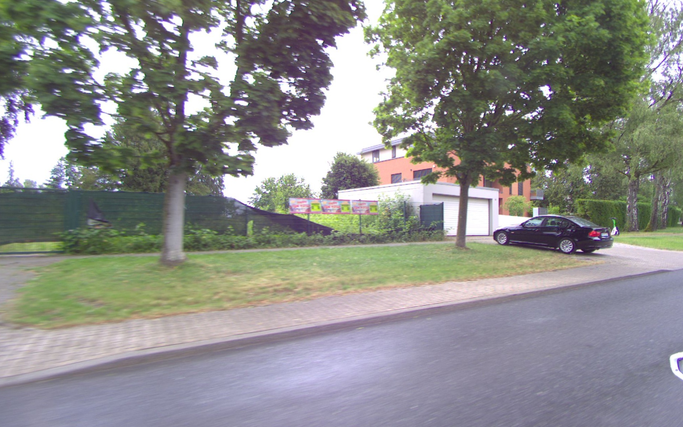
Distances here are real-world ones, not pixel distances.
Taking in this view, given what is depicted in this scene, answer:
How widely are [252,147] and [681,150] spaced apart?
24.2 meters

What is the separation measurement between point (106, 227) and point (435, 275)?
995cm

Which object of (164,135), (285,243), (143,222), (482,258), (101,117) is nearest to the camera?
(101,117)

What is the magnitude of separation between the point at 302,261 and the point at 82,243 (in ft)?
23.5

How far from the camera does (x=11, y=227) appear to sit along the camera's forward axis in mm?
9951

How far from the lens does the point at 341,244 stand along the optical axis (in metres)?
12.1

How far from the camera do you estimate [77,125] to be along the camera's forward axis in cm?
628

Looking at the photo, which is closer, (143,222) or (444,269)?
(444,269)

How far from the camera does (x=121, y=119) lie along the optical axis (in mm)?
6731

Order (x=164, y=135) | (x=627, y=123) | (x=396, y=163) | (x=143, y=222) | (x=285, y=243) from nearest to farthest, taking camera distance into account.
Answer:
(x=164, y=135), (x=143, y=222), (x=285, y=243), (x=627, y=123), (x=396, y=163)

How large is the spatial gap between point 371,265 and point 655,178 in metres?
34.3

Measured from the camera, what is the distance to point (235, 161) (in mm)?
6469

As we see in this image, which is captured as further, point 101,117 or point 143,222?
point 143,222

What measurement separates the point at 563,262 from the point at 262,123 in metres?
9.21

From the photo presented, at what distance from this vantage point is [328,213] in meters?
16.2

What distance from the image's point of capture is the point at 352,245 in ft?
39.2

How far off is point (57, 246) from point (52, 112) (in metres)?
5.92

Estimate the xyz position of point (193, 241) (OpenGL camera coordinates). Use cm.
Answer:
(-500, -91, -1202)

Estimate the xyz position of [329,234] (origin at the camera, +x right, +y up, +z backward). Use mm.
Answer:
(-480, -835, -14780)

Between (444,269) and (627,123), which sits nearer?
(444,269)

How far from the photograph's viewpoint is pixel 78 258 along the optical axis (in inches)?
333

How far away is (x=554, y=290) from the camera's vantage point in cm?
711

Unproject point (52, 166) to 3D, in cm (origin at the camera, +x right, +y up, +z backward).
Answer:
(-5192, 808, -6418)
